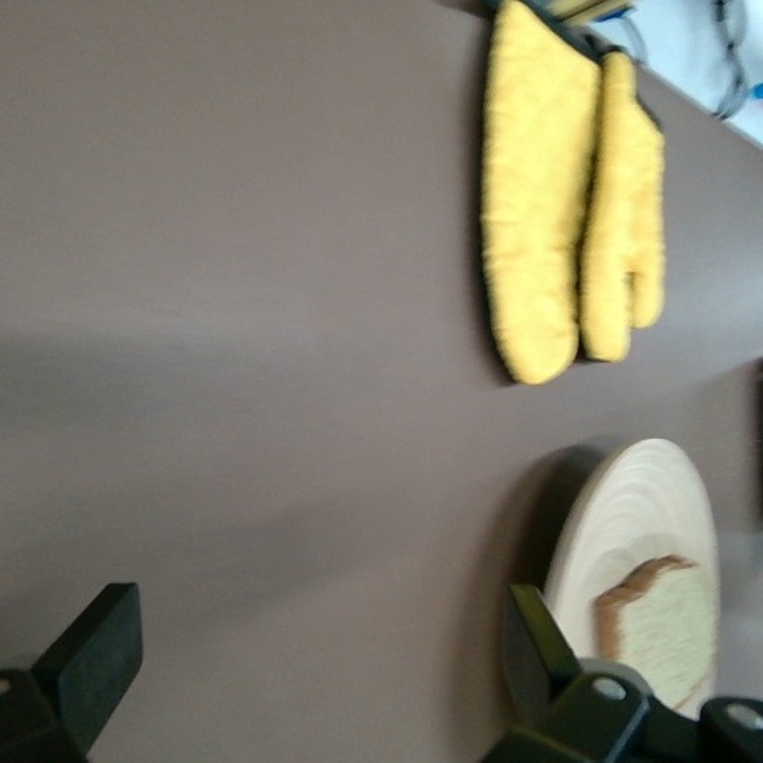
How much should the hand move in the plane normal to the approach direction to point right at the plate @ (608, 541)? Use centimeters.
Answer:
right by 17.7 centimeters / down by 6.3 centimeters
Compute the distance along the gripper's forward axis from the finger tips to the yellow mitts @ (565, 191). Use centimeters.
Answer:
about 26.0 centimeters
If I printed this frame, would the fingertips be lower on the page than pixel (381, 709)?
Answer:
no
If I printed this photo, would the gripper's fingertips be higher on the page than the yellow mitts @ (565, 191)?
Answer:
no
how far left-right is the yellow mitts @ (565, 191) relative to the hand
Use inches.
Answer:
right by 5.7 inches
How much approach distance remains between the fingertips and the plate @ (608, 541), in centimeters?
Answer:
about 24.6 centimeters
